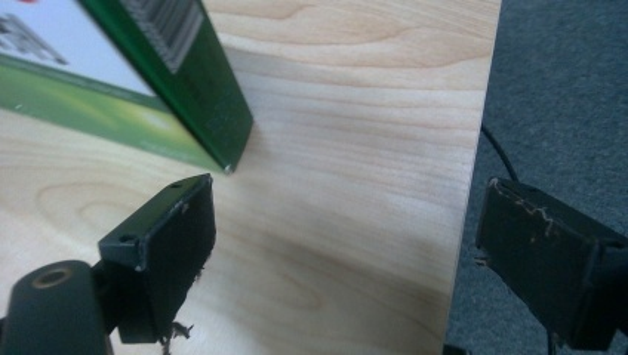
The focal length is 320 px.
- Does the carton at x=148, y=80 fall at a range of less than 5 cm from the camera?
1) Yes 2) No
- 2) No
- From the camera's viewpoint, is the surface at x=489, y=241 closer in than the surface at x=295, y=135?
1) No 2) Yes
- 2) Yes
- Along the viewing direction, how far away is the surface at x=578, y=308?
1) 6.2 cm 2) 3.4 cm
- 1) 6.2 cm
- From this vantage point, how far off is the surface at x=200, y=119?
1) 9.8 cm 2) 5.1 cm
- 1) 9.8 cm
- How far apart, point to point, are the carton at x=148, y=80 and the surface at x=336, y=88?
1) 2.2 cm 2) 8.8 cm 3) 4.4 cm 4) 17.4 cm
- 2) 8.8 cm
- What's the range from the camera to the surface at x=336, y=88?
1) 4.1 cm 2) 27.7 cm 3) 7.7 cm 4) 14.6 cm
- 4) 14.6 cm
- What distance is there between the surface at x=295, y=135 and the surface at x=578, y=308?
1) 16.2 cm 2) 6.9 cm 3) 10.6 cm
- 3) 10.6 cm
